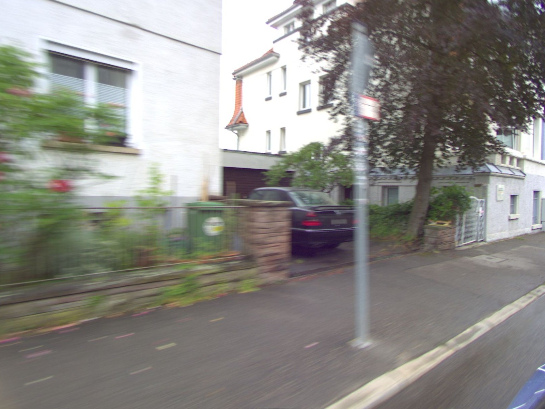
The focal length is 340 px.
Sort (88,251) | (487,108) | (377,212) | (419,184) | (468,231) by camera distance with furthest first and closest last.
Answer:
(468,231)
(377,212)
(419,184)
(487,108)
(88,251)

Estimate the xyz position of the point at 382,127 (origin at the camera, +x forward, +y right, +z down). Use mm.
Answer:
(7758, 2533, -1699)

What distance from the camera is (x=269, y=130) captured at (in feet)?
63.7

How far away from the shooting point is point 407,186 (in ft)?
41.2

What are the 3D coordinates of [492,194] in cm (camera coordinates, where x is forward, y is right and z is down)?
(1043, 686, -31)

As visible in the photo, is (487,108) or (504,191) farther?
(504,191)

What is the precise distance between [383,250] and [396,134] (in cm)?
259

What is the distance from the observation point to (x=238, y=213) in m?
4.86

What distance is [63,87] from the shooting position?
3152 millimetres

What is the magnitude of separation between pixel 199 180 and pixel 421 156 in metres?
5.93

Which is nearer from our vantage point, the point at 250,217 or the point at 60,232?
the point at 60,232

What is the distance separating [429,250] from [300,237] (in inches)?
138

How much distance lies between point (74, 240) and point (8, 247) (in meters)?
0.60

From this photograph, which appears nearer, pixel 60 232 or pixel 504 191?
pixel 60 232

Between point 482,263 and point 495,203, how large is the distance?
4.50 meters

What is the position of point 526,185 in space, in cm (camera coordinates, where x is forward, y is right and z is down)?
(1269, 963, -71)

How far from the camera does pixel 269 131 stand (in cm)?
1939

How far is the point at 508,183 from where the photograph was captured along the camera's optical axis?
11.3 meters

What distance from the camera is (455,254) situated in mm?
7854

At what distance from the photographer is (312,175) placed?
10.3 metres

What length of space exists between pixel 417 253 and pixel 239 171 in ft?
20.7

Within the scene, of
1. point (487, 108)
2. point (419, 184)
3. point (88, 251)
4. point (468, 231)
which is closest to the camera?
point (88, 251)

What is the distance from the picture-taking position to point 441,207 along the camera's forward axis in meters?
8.75
